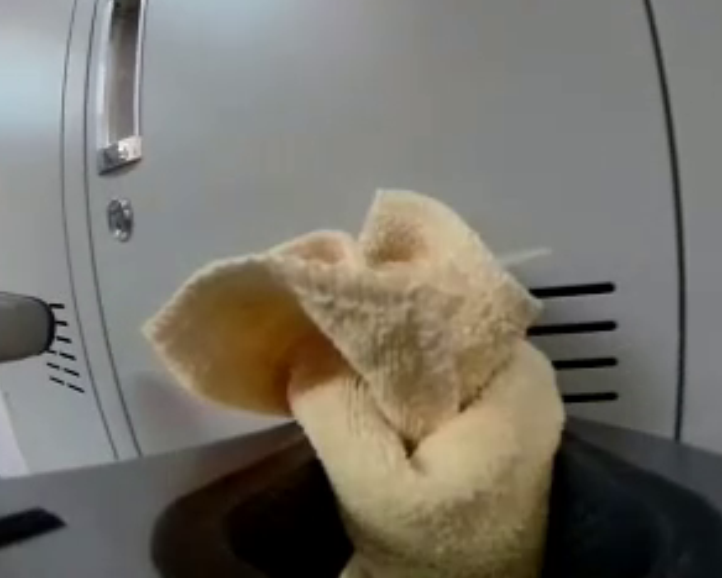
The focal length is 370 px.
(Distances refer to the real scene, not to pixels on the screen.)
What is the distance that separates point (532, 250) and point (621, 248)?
0.079ft

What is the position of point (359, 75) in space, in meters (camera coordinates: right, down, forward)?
(-0.003, -0.065, 0.104)

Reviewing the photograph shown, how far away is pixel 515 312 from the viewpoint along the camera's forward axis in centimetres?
7.8

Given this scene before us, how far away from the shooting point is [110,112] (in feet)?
0.544

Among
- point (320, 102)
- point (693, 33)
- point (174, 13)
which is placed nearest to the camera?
point (693, 33)

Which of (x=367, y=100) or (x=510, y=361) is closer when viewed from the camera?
(x=510, y=361)

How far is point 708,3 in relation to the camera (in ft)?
0.176

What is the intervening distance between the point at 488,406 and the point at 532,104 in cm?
7.7

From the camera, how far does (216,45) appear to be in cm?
12.8

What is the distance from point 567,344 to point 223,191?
127 millimetres

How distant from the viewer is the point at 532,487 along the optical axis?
72 mm

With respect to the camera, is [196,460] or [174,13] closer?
[196,460]

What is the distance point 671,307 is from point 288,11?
15.5 centimetres

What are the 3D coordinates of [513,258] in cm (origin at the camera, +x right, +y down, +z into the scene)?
(4.1, -0.8, 9.5)

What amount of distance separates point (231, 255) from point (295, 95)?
0.204ft

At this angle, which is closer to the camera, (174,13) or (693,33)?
(693,33)

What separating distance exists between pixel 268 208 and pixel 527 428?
104mm

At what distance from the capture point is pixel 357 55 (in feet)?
0.338

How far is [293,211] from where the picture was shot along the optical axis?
124 mm

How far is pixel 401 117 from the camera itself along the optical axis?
0.332 feet

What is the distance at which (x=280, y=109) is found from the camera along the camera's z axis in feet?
0.391

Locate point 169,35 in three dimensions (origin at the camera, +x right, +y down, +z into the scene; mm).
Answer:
(-90, -106, 139)

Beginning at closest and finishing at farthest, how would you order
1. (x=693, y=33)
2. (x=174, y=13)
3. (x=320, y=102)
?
(x=693, y=33) < (x=320, y=102) < (x=174, y=13)
